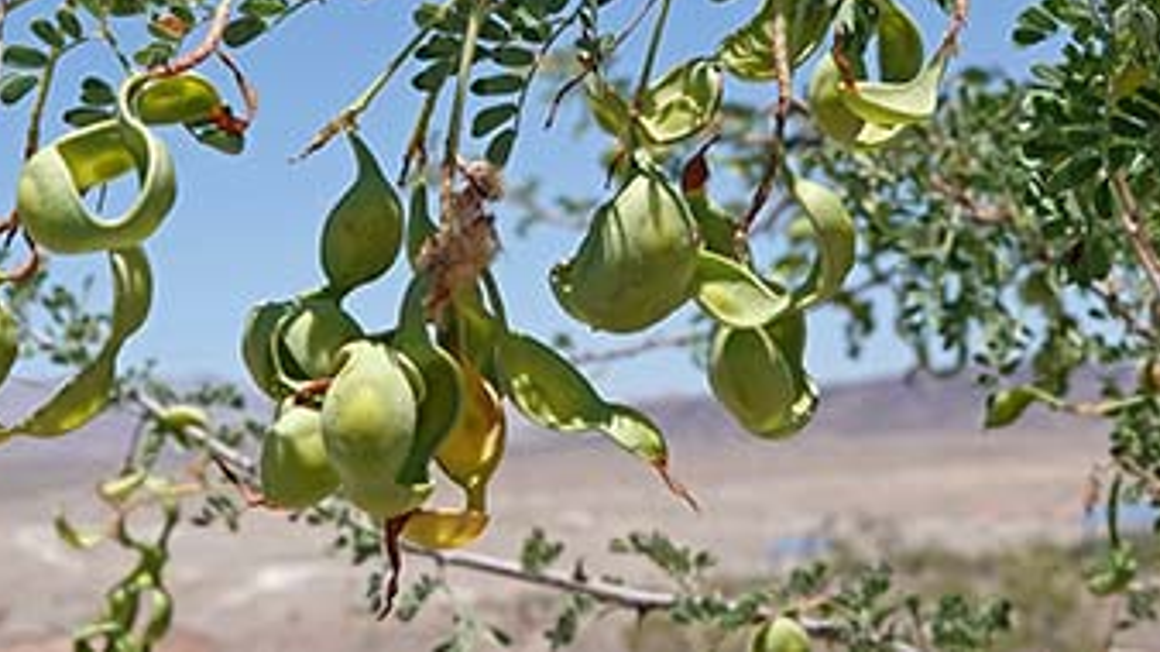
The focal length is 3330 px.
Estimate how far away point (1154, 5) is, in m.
0.482
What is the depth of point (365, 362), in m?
0.385
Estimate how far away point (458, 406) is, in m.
0.393
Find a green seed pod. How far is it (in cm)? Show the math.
Location: (372, 430)
Opposite edges: (362, 341), (379, 516)
Span in pixels = sqrt((379 - 362)^2 + (516 - 341)^2) = 176 px
True span ≈ 2.0 cm
Depth = focal length * true span / span in pixels = 3330 * 2.0 / 176 = 37.8 cm
